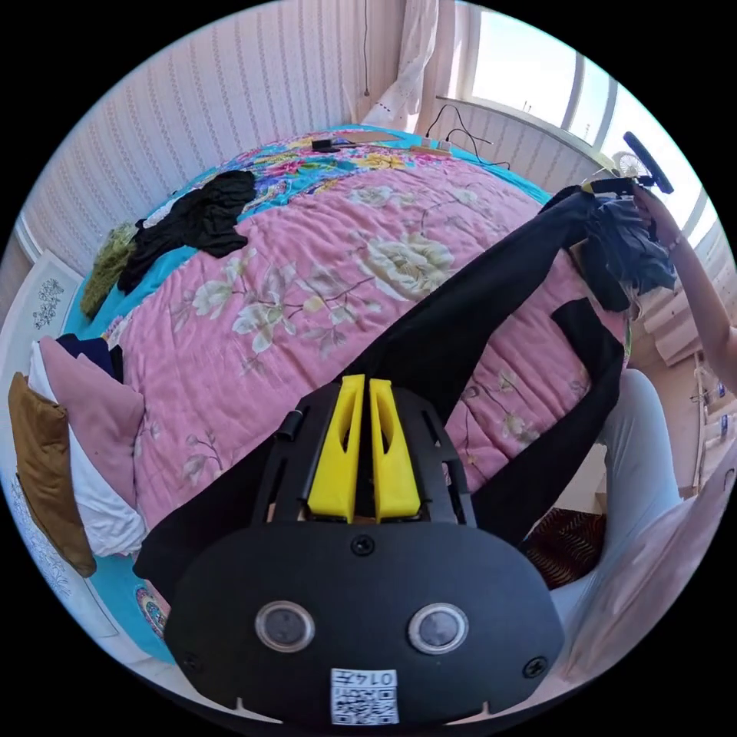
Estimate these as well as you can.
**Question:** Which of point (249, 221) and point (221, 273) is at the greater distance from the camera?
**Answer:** Between point (249, 221) and point (221, 273), the more distant from the lens is point (249, 221).

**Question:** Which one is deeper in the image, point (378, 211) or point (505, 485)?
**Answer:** Ranking point (505, 485) and point (378, 211) by depth, the farther comes out as point (378, 211).

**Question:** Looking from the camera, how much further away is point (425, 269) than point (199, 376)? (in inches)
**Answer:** Compared with point (199, 376), point (425, 269) is farther from the lens by 3.3 inches.

